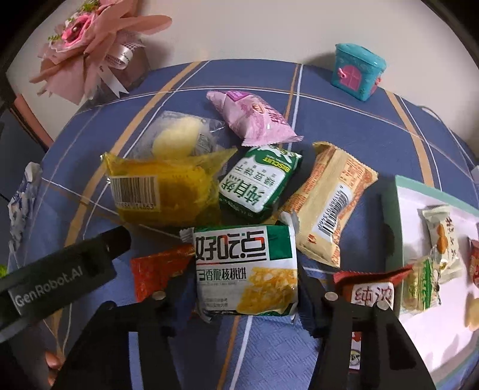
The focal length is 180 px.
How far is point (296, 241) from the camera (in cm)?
11.8
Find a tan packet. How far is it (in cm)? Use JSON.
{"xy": [329, 201], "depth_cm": 11.1}
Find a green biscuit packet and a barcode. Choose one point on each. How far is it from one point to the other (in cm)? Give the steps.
Green biscuit packet: at (260, 183), depth: about 13.4 cm
Barcode: at (134, 192), depth: about 10.9 cm
Gap in the image plane: about 8.7 cm
Depth gap = 13.4 - 10.9 = 2.5 cm
Straight-line distance = sqrt(gap in the image plane^2 + depth gap^2) = sqrt(8.7^2 + 2.5^2) = 9.1 cm
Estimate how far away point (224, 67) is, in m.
0.279
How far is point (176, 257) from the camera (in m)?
0.135
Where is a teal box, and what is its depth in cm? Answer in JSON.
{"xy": [356, 72], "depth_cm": 18.2}
